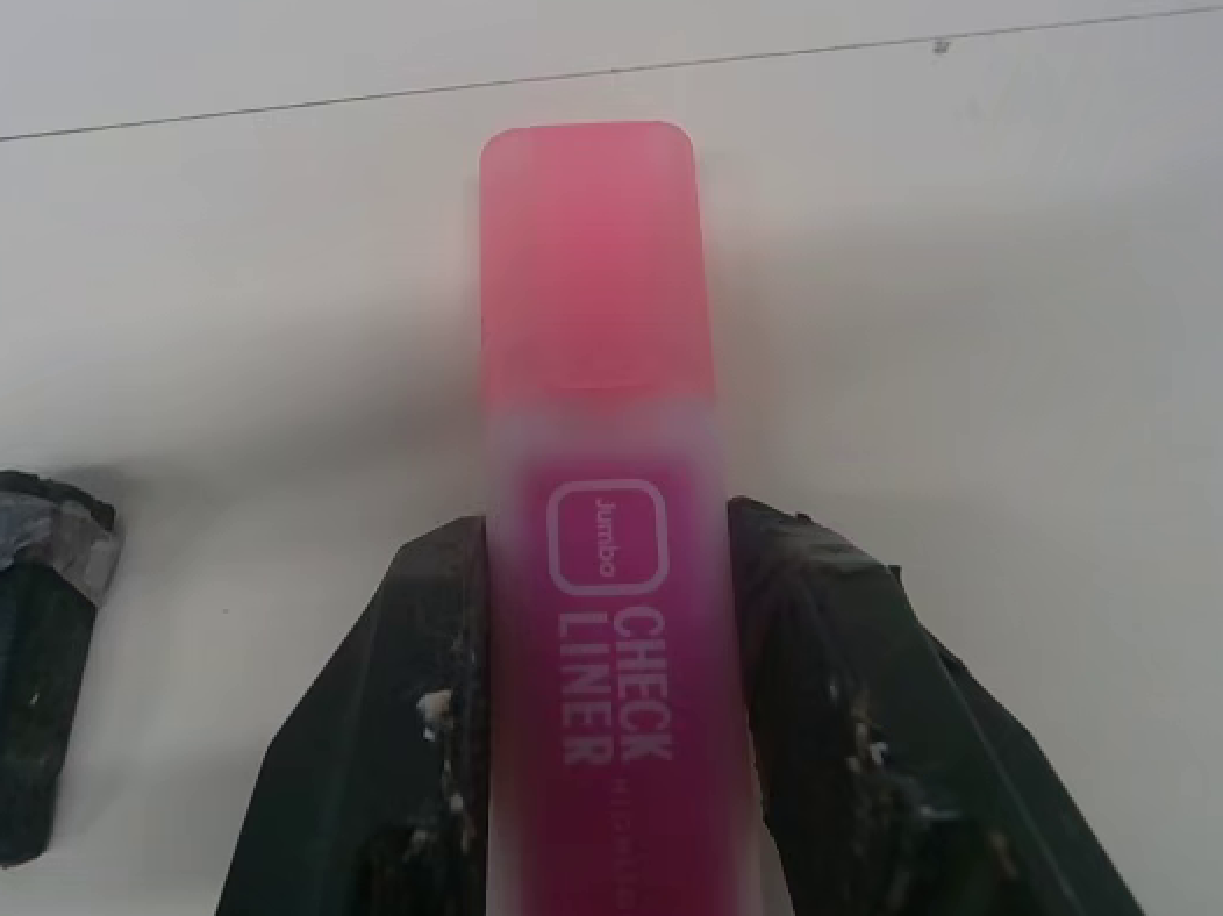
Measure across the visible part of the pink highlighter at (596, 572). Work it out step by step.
Actual size ≈ 2.2 cm
Endpoints: (491, 573), (728, 571)
Apparent size = sqrt((728 - 491)^2 + (573 - 571)^2) = 237 px
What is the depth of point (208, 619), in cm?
10.0
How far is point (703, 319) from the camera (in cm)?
9.2
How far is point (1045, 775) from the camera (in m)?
0.059
